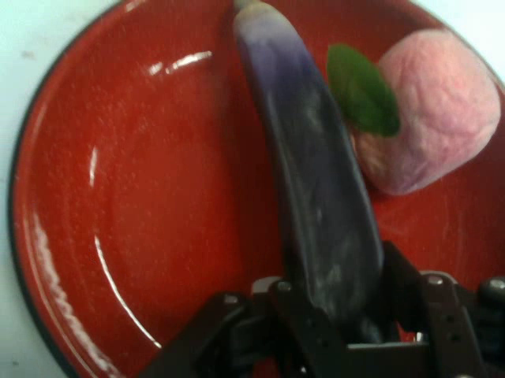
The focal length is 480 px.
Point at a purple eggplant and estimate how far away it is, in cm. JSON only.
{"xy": [316, 190], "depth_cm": 17.1}
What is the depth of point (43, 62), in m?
0.25
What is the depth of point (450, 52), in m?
0.21
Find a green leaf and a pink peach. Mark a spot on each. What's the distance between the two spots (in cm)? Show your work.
Green leaf: pixel (363, 88), depth ≈ 21.5 cm
Pink peach: pixel (437, 115), depth ≈ 20.0 cm
Difference across the image ≈ 3.1 cm
Depth difference = 21.5 − 20.0 = 1.5 cm
Straight-line distance = √(difference across the image² + depth difference²) = √(3.1² + 1.5²) = 3.4 cm
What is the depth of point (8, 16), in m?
0.26
